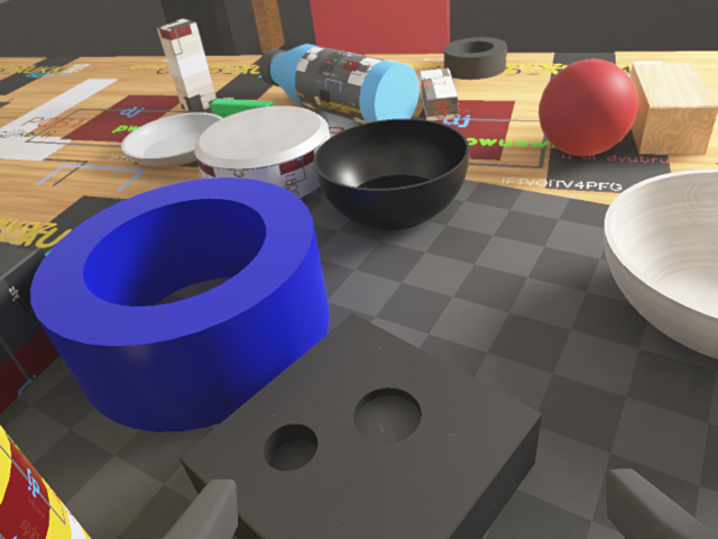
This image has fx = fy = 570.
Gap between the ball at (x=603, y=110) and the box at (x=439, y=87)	70 mm
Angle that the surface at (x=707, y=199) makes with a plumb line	22 degrees
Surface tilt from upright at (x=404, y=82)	0 degrees
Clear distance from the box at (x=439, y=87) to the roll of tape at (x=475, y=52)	22 mm
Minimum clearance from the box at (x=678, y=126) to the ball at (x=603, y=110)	6 mm
